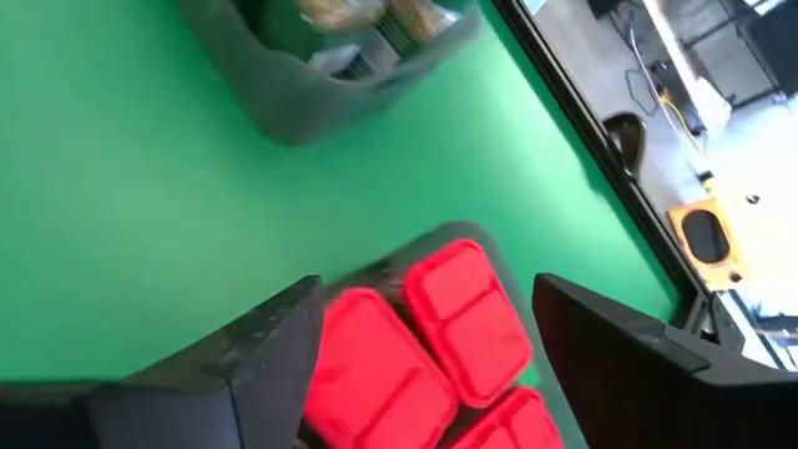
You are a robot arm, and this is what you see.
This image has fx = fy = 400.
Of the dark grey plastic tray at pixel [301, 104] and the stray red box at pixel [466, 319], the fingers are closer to the stray red box.
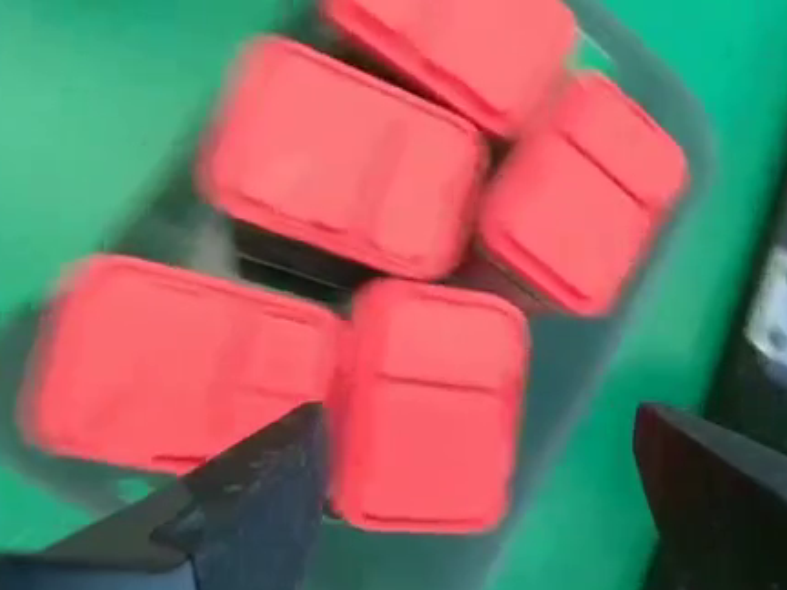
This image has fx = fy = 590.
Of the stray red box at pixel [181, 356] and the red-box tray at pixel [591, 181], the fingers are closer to the stray red box.
